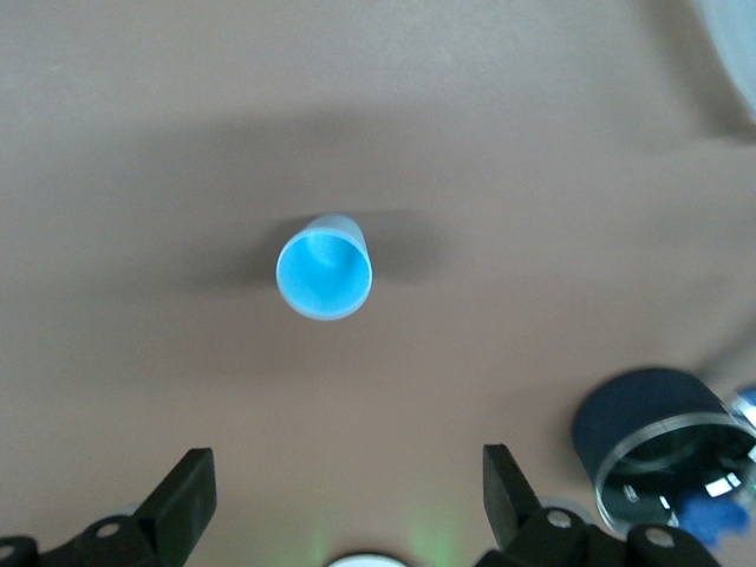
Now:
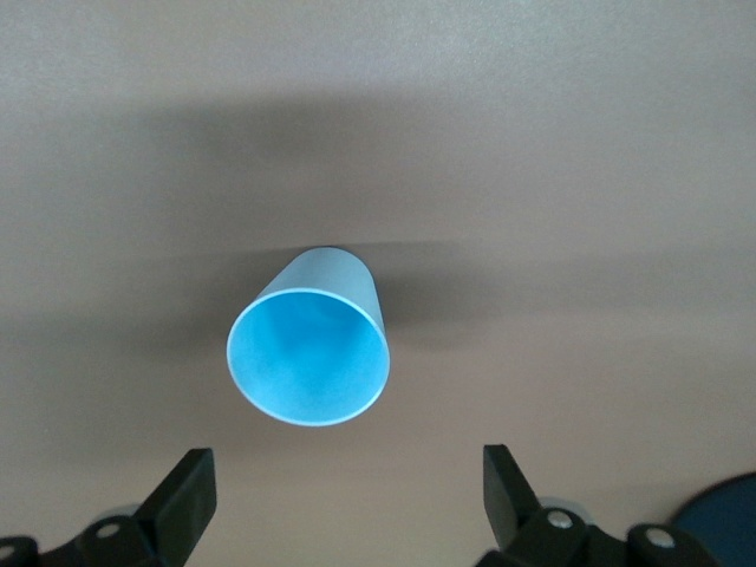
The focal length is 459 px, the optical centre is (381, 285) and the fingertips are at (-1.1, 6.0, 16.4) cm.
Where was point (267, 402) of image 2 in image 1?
[297, 306]
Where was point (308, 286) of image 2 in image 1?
[325, 229]
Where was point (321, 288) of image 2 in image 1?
[333, 231]
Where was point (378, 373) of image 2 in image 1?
[366, 290]
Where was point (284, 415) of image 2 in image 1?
[307, 313]
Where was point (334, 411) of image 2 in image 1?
[338, 312]
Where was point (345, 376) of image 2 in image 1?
[345, 292]
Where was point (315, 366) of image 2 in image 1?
[326, 291]
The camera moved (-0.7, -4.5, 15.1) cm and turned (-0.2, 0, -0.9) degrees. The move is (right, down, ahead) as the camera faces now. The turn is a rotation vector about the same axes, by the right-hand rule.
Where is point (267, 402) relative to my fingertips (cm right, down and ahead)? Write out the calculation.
Same point in image 1: (297, 306)
Lens distortion: small
Without the rotation = (297, 306) rotated by (0.2, 0, 0.9) degrees = (297, 303)
Disparity in y = 303 - 402 = -99 px
Pixels from centre = 303 - 285 = 18 px
Depth = (focal length × move down - pixels from centre × move ahead) / disparity = (459 × (-4.5) - 18 × 15.1) / (-99) = (-2065.5 - 271.8) / (-99) = -2337.3 / (-99) = 23.6 cm
Right of the camera = (x - centre x) × depth / focal length = (267 - 381) × 23.6 / 459 = -5.9 cm
Down from the camera = (y - centre y) × depth / focal length = (402 - 285) × 23.6 / 459 = 6.0 cm
Offset = (right, down, depth) - fingertips = (-5.9, 6.0, 23.6) - (-1.1, 6.0, 16.4) = (-4.8, 0.0, 7.2) cm
Between the fingers? no
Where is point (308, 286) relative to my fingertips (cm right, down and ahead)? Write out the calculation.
Same point in image 1: (325, 229)
Lens distortion: small
Without the rotation = (325, 229) rotated by (0.2, 0, 0.9) degrees = (326, 227)
Disparity in y = 227 - 286 = -59 px
Pixels from centre = 227 - 285 = -58 px
Depth = (focal length × move down - pixels from centre × move ahead) / disparity = (459 × (-4.5) - (-58) × 15.1) / (-59) = (-2065.5 - (-875.8)) / (-59) = -1189.7 / (-59) = 20.2 cm
Right of the camera = (x - centre x) × depth / focal length = (308 - 381) × 20.2 / 459 = -3.2 cm
Down from the camera = (y - centre y) × depth / focal length = (286 - 285) × 20.2 / 459 = 0.0 cm
Offset = (right, down, depth) - fingertips = (-3.2, 0.0, 20.2) - (-1.1, 6.0, 16.4) = (-2.1, -6.0, 3.8) cm
Between the fingers? no
